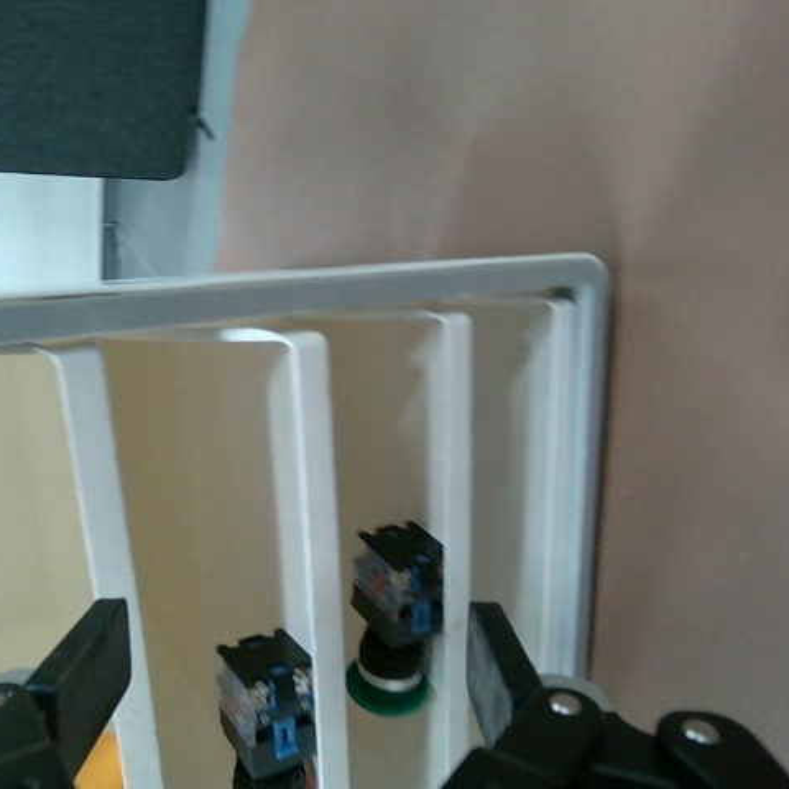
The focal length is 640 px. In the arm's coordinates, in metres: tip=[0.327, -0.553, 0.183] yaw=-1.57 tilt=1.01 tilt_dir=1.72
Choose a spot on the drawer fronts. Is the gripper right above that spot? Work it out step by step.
Drawer fronts: pixel (298, 495)
Going straight down, the gripper lands at: (693, 492)
Offset right in the image ≈ -0.049 m
Offset up in the image ≈ 0.019 m
Image right, in the arm's axes = (cos(yaw), sin(yaw)) = (cos(-1.57), sin(-1.57)) = (0.001, -1.000)
Image up, in the arm's axes = (-sin(yaw), cos(yaw)) = (1.000, 0.001)
Move = offset right * image right + offset up * image up = -0.049 * (0.001, -1.000) + 0.019 * (1.000, 0.001) = (0.019, 0.049) m
Target = tip + move = (0.327, -0.553) + (0.019, 0.049) = (0.346, -0.504) m
Distance to move = sqrt(0.019^2 + 0.049^2) = 0.053 m
Lined up (within 0.02 m)? 0.053 >= 0.02, so no
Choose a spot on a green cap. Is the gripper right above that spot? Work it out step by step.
Green cap: pixel (388, 689)
Going straight down, the gripper lands at: (693, 492)
Offset right in the image ≈ -0.064 m
Offset up in the image ≈ -0.086 m
Image right, in the arm's axes = (cos(yaw), sin(yaw)) = (cos(-1.57), sin(-1.57)) = (0.001, -1.000)
Image up, in the arm's axes = (-sin(yaw), cos(yaw)) = (1.000, 0.001)
Move = offset right * image right + offset up * image up = -0.064 * (0.001, -1.000) + (-0.086) * (1.000, 0.001) = (-0.086, 0.064) m
Target = tip + move = (0.327, -0.553) + (-0.086, 0.064) = (0.241, -0.489) m
Distance to move = sqrt((-0.086)^2 + 0.064^2) = 0.107 m
Lined up (within 0.02 m)? 0.107 >= 0.02, so no
